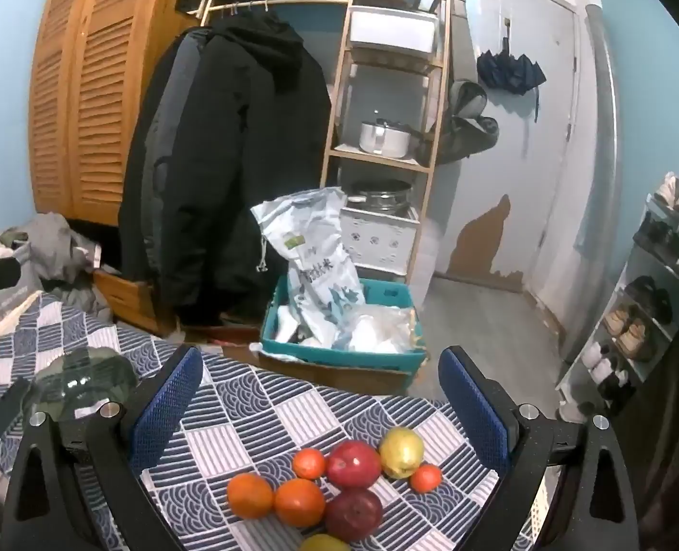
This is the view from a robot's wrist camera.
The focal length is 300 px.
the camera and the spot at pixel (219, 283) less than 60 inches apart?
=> yep
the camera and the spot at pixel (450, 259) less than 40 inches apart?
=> nope
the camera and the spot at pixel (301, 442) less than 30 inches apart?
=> yep
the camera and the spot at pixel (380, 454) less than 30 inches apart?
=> yep
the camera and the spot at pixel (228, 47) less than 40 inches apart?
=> yep
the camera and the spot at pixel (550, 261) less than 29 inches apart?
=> nope
